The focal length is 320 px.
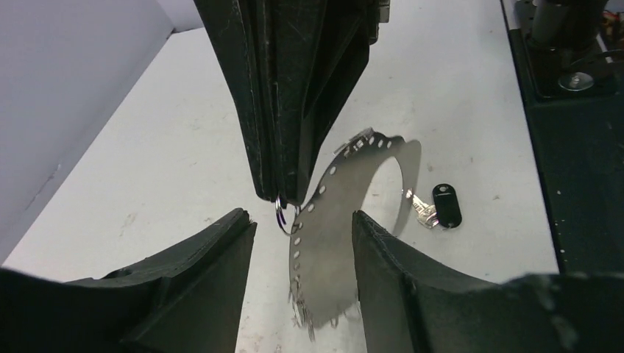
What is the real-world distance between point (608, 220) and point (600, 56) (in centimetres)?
20.4

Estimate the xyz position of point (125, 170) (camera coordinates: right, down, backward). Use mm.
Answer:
(-303, -17, -519)

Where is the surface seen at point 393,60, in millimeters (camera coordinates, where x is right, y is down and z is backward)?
(123, -177, -469)

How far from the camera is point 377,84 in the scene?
44.9cm

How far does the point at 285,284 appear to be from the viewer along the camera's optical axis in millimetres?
316

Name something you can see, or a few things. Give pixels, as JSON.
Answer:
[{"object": "small wire ring", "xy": [282, 217]}]

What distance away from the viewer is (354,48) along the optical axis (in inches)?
5.35

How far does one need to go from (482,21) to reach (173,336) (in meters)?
0.55

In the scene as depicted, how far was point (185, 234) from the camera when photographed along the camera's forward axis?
397 mm

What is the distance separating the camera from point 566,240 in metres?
0.26

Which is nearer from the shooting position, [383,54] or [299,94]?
[299,94]

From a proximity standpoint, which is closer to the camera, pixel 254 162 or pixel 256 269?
pixel 254 162

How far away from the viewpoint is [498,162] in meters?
0.32

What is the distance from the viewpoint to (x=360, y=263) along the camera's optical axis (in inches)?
4.73

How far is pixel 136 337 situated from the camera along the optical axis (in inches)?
2.31

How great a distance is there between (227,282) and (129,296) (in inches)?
2.39

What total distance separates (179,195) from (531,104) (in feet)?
1.48

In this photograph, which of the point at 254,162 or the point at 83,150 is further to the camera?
the point at 83,150
